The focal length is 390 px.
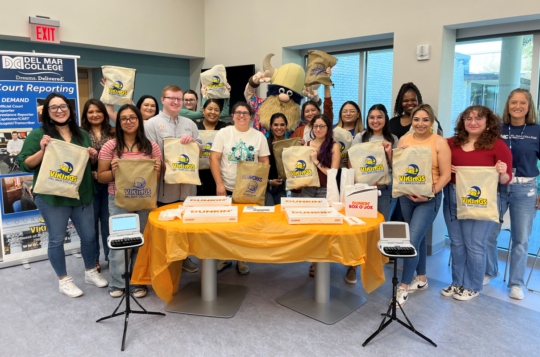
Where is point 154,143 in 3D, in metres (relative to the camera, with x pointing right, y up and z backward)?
(-0.97, 0.29, -3.26)

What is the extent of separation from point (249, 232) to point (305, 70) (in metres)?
3.87

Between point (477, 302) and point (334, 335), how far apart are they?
1377 mm

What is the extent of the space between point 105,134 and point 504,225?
3.72 m

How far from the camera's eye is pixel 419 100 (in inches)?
148

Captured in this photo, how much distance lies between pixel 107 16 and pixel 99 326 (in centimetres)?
454

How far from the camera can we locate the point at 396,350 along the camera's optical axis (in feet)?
8.23

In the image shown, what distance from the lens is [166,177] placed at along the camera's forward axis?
3.23 metres

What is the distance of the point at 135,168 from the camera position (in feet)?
9.64

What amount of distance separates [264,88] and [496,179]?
396 cm

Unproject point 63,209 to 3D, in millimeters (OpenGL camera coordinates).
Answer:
(-1673, -251, -3166)

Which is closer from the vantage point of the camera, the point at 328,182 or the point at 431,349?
the point at 431,349

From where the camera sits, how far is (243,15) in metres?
6.13

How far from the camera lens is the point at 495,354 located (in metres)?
2.50

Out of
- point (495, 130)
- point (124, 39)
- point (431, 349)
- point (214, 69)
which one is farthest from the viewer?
point (124, 39)

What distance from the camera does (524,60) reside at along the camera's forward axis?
3.97 m

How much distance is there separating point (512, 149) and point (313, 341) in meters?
2.27

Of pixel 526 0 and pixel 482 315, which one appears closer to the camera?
pixel 482 315

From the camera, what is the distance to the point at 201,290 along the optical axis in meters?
3.16

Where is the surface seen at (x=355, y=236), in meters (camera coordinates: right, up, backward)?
(0.57, -0.39, -2.60)

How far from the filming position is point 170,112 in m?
3.50

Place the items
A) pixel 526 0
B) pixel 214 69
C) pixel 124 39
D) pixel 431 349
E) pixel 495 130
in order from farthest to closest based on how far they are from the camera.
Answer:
1. pixel 124 39
2. pixel 214 69
3. pixel 526 0
4. pixel 495 130
5. pixel 431 349

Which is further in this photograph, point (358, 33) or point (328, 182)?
point (358, 33)
